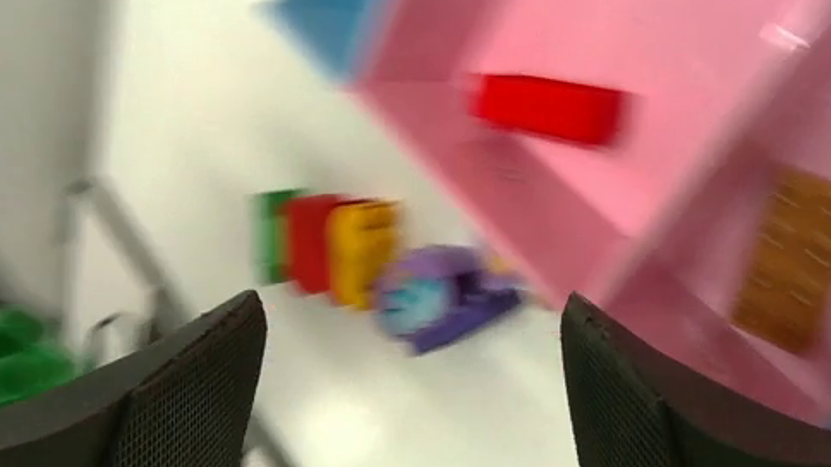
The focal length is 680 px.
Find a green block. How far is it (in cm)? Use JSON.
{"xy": [270, 205], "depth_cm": 44.8}
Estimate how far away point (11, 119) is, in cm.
70.7
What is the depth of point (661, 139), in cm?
27.9
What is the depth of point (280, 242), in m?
0.45
